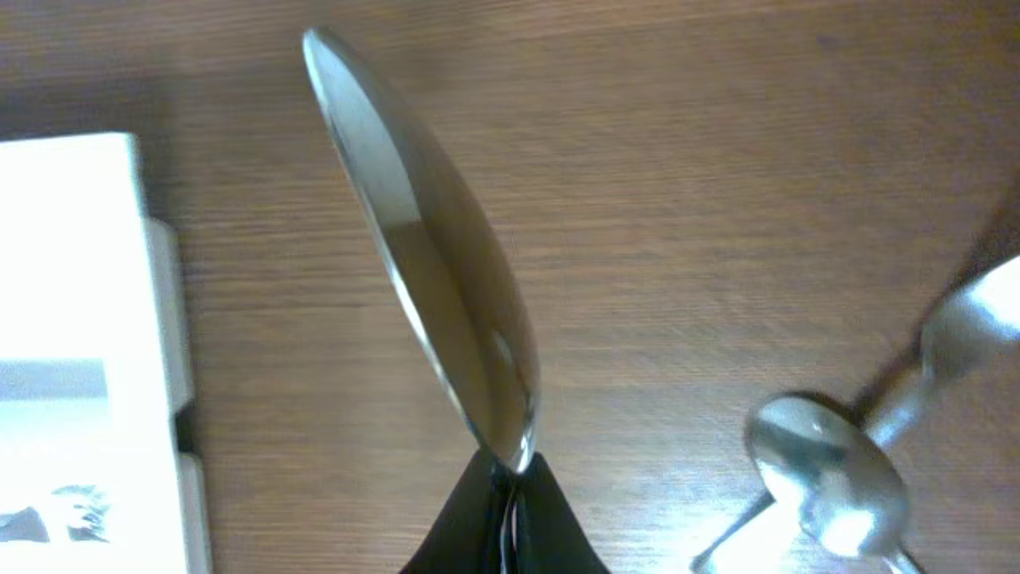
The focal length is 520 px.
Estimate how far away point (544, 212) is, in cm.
20.7
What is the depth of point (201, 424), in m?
0.231
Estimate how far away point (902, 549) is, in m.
0.205
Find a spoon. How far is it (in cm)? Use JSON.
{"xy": [831, 479], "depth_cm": 20.3}
